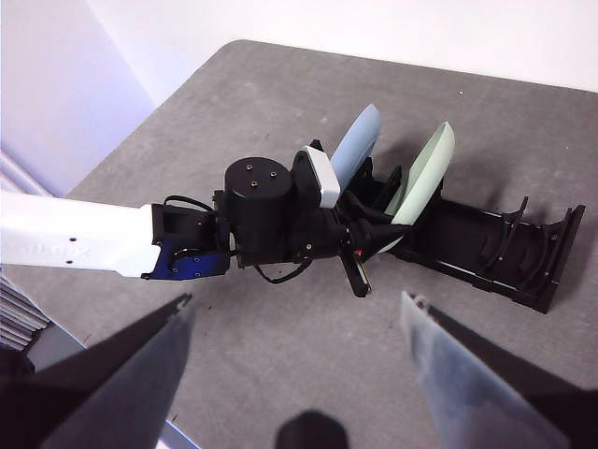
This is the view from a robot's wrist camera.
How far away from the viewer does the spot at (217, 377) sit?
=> Approximately 58.6 cm.
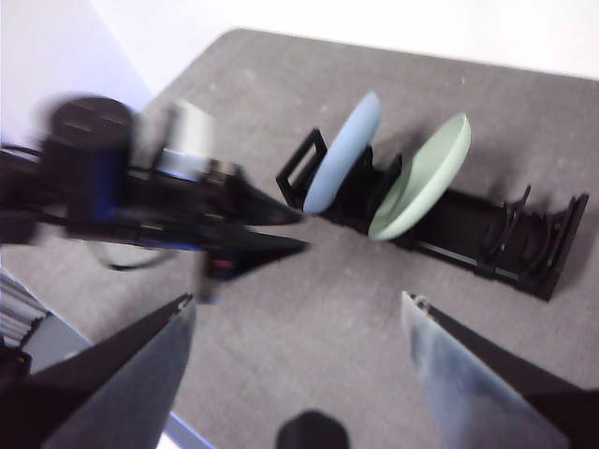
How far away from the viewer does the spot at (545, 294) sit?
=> Approximately 51.2 cm.
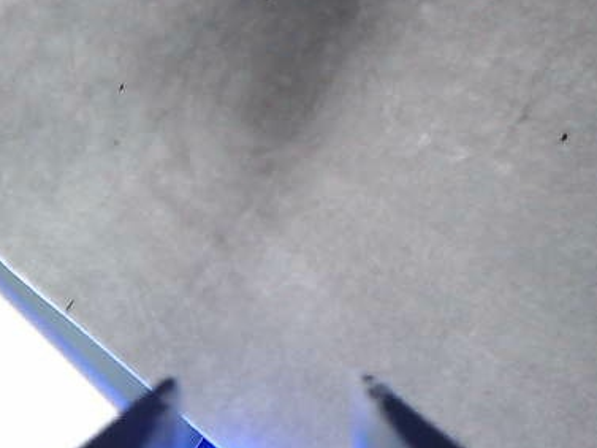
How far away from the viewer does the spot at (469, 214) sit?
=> Approximately 40.2 cm.
